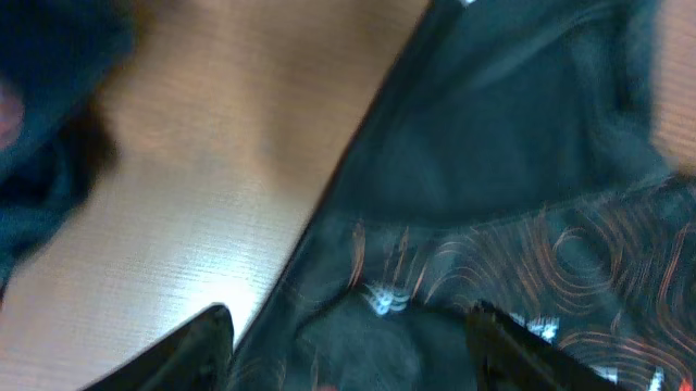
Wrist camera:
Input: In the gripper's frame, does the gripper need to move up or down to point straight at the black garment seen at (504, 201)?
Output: Down.
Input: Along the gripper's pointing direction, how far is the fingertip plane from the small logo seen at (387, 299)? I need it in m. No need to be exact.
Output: 0.10 meters.
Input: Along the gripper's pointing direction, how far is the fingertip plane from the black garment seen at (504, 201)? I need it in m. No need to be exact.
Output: 0.13 meters.
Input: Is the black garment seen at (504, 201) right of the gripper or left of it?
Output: Right.
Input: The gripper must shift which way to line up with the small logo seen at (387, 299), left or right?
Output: Right.
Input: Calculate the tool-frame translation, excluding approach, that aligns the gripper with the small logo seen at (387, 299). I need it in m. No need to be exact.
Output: Right: 0.02 meters, down: 0.08 meters.
